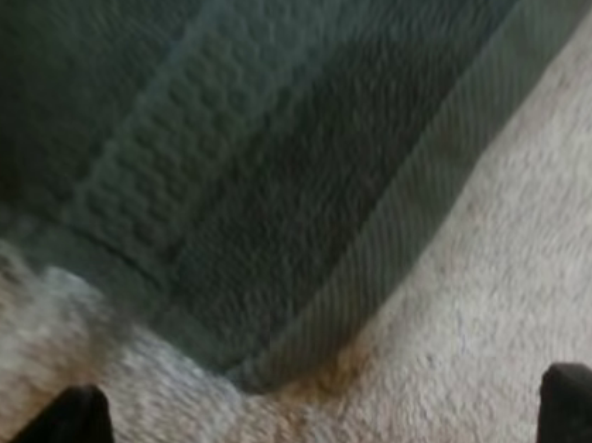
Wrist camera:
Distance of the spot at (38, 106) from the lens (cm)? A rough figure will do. 17 centimetres.
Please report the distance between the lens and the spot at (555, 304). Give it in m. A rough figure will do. 0.19 metres.
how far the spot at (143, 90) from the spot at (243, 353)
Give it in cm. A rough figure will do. 6 centimetres.
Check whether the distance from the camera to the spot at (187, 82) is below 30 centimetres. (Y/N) Y.
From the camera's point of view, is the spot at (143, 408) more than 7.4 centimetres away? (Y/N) Y.
